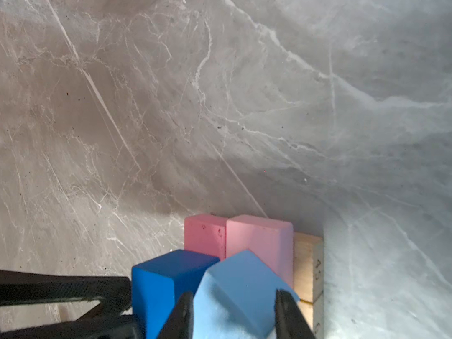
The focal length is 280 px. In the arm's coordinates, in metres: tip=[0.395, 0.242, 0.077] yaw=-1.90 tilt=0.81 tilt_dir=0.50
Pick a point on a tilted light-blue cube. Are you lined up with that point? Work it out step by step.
Tilted light-blue cube: at (224, 336)
Going straight down, the gripper lands at: (248, 294)
Offset right in the image: about -0.005 m
Offset up in the image: about -0.012 m
Image right, in the arm's axes = (cos(yaw), sin(yaw)) = (cos(-1.90), sin(-1.90)) = (-0.323, -0.946)
Image up, in the arm's axes = (-sin(yaw), cos(yaw)) = (0.946, -0.323)
Move = offset right * image right + offset up * image up = -0.005 * (-0.323, -0.946) + (-0.012) * (0.946, -0.323) = (-0.010, 0.009) m
New position = tip + move = (0.395, 0.242) + (-0.010, 0.009) = (0.385, 0.251) m
Length of the move = sqrt((-0.010)^2 + 0.009^2) = 0.013 m
Lined up (within 0.02 m)? 0.013 < 0.02, so yes
